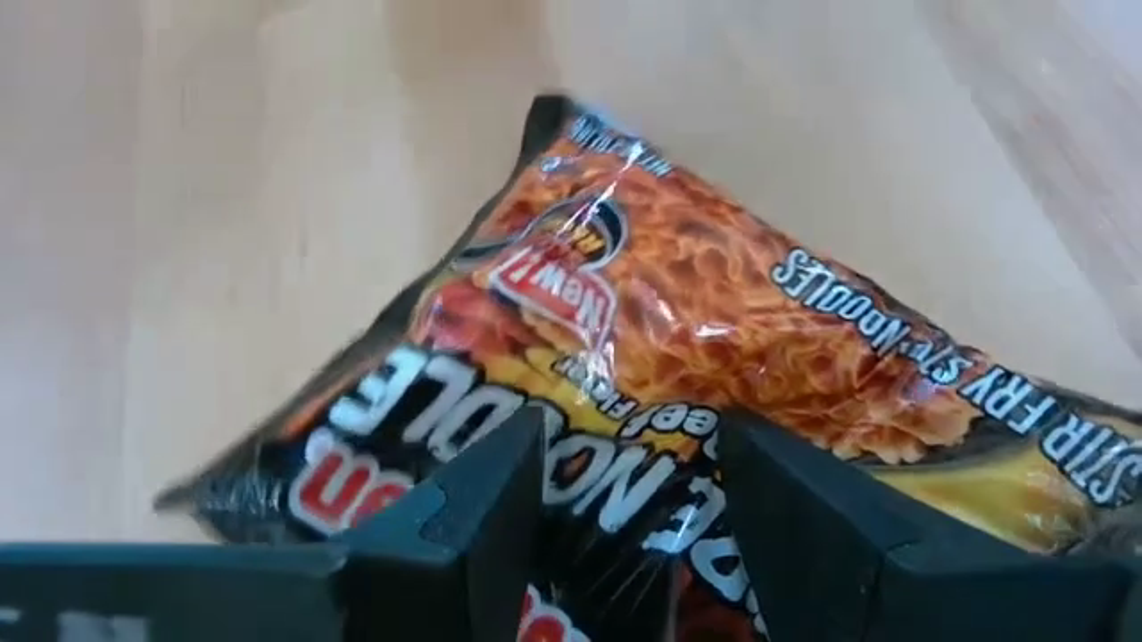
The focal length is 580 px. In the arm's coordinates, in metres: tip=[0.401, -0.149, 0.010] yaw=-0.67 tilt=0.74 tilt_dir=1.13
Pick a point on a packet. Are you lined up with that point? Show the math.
Packet: pixel (620, 305)
Spot straight below the gripper: (631, 431)
Offset right in the image: about -0.001 m
Offset up in the image: about 0.024 m
Image right, in the arm's axes = (cos(yaw), sin(yaw)) = (cos(-0.67), sin(-0.67)) = (0.784, -0.621)
Image up, in the arm's axes = (-sin(yaw), cos(yaw)) = (0.621, 0.784)
Move = offset right * image right + offset up * image up = -0.001 * (0.784, -0.621) + 0.024 * (0.621, 0.784) = (0.014, 0.019) m
Target = tip + move = (0.401, -0.149) + (0.014, 0.019) = (0.415, -0.130) m
Length of the move = sqrt(0.014^2 + 0.019^2) = 0.024 m
Lined up (within 0.02 m)? 0.024 >= 0.02, so no
